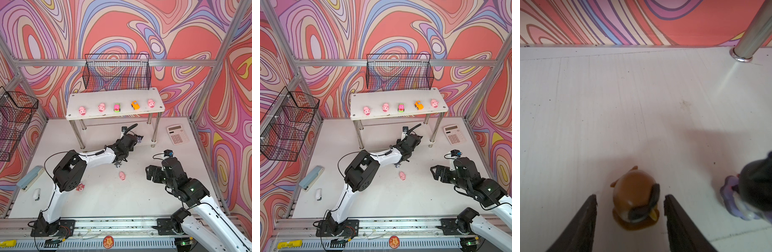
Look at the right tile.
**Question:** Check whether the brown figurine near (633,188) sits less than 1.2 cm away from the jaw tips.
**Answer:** no

